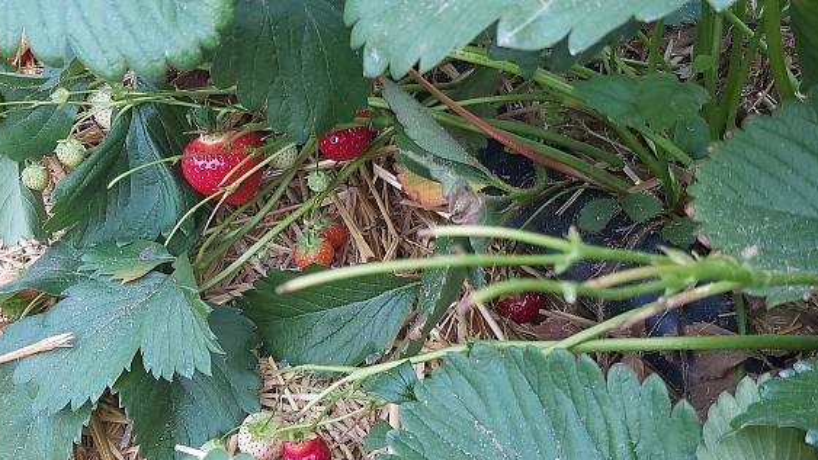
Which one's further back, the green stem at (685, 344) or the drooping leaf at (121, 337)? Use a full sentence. Of the two, the green stem at (685, 344) and the drooping leaf at (121, 337), the farther is the drooping leaf.
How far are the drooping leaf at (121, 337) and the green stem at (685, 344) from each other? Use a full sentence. The estimated distance from the green stem at (685, 344) to the drooping leaf at (121, 337) is 23.6 centimeters.
